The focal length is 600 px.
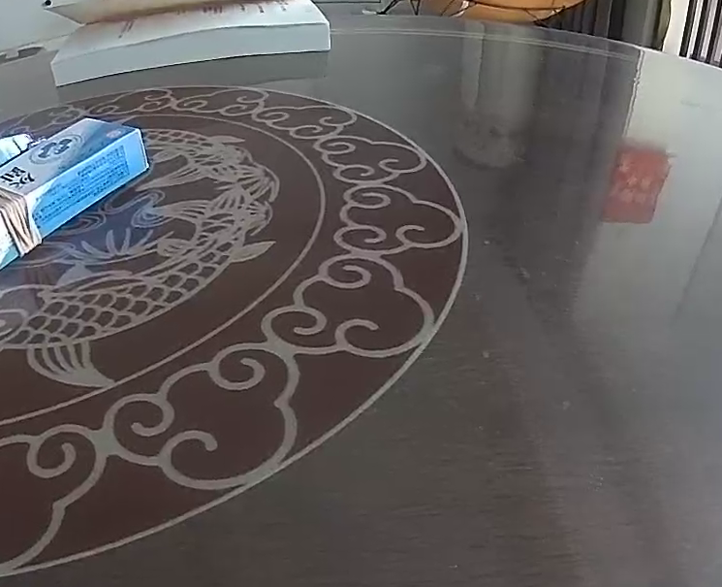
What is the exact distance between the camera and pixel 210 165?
0.278 meters

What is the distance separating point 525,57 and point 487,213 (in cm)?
29.2

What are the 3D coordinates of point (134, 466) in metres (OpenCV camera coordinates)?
(-0.059, 0.044, 0.144)

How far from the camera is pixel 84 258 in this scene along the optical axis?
0.216 metres

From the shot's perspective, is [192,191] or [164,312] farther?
[192,191]

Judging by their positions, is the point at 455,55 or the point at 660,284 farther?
the point at 455,55

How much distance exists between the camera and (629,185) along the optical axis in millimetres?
294

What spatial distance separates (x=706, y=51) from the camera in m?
1.909

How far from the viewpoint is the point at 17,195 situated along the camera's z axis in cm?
20.4

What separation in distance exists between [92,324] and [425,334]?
11.0 centimetres

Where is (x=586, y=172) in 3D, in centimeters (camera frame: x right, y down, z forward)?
(12.0, -6.9, 30.0)

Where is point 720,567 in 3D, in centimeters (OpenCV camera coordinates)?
(10.1, 6.5, 12.8)

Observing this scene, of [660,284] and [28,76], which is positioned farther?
[28,76]

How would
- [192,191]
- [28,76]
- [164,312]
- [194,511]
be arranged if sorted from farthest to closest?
[28,76] > [192,191] > [164,312] > [194,511]

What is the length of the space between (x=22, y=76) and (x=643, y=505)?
52.9 centimetres

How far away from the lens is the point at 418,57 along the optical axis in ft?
1.428

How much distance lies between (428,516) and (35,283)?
166 millimetres

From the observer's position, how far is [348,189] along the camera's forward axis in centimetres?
26.1

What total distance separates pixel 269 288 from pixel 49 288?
0.272ft

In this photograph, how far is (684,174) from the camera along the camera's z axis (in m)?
0.322

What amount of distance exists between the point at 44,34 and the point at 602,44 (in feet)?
8.794

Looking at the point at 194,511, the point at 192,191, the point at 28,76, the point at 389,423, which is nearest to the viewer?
the point at 194,511

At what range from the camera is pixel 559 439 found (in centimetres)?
16.0
